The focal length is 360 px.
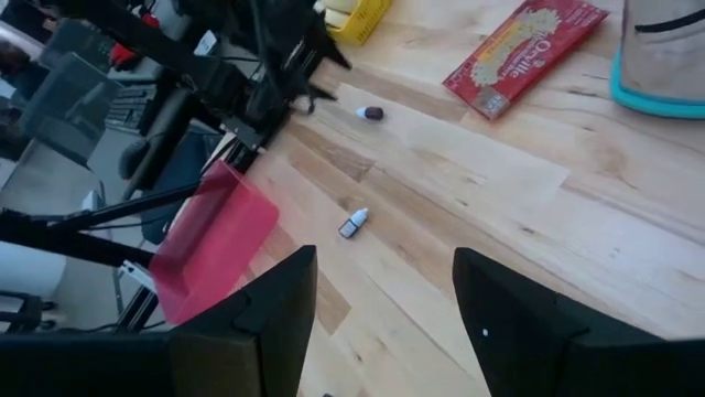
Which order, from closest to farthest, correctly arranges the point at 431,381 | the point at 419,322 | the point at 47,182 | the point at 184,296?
the point at 431,381
the point at 419,322
the point at 184,296
the point at 47,182

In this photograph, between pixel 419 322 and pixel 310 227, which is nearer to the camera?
pixel 419 322

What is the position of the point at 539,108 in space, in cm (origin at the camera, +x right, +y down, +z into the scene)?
(20.7, -10.2, 39.8)

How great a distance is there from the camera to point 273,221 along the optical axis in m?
0.604

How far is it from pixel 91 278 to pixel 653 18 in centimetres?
414.8

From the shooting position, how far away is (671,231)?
0.288m

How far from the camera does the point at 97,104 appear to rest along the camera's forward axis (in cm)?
171.3

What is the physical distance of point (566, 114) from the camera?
37.6cm

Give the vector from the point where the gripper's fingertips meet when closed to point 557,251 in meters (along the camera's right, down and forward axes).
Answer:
(0.179, 0.029, 0.223)

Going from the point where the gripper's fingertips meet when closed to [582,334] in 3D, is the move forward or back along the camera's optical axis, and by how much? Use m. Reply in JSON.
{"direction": "back", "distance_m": 0.050}

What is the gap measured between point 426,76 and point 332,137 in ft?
0.593

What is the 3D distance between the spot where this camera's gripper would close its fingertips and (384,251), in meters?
0.345

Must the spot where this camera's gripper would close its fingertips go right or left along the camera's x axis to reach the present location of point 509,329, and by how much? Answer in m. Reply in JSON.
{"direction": "right", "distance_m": 0.022}

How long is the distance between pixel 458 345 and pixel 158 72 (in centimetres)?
99.5

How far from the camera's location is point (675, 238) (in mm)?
284

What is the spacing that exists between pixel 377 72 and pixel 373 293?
366 millimetres

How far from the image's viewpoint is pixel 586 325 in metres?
0.062

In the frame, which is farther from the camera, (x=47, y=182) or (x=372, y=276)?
(x=47, y=182)

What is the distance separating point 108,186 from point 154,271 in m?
0.542

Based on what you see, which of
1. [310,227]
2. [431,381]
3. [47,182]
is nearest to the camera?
[431,381]

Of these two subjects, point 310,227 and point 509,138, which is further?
point 310,227

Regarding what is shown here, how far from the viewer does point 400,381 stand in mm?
375

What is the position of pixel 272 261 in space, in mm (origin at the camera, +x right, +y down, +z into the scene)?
(-130, 98, 575)

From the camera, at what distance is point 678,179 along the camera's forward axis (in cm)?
29.8

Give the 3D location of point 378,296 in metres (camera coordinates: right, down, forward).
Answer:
(0.029, 0.115, 0.431)

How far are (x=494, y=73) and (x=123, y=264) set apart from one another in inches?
27.46

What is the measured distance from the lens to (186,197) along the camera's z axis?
69.0 centimetres
